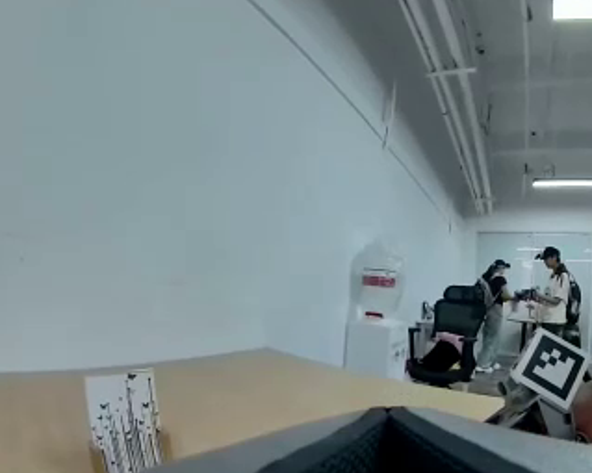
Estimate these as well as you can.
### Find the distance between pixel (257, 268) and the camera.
114.6 centimeters

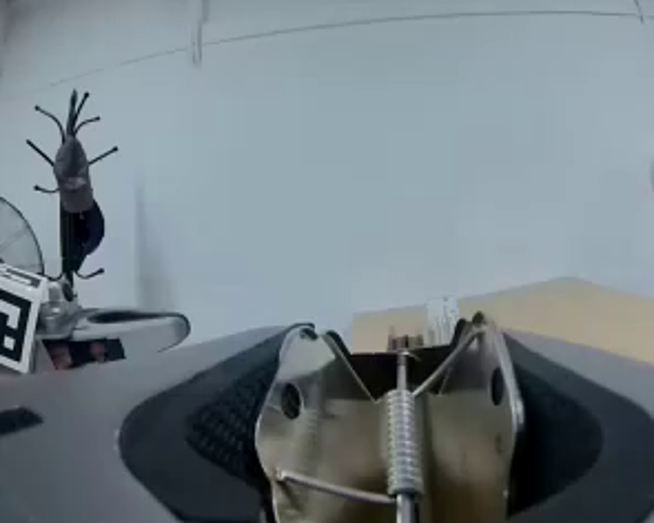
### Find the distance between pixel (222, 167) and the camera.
156.7 centimeters

